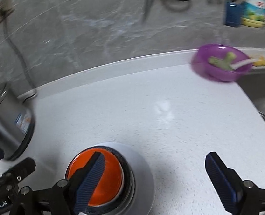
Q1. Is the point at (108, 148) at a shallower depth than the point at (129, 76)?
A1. yes

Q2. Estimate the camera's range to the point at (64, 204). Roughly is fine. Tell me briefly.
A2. The point at (64, 204) sits about 6 cm away.

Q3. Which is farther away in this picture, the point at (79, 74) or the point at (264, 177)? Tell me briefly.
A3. That's the point at (79, 74).

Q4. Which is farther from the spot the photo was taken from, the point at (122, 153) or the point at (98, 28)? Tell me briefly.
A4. The point at (98, 28), I'd say.

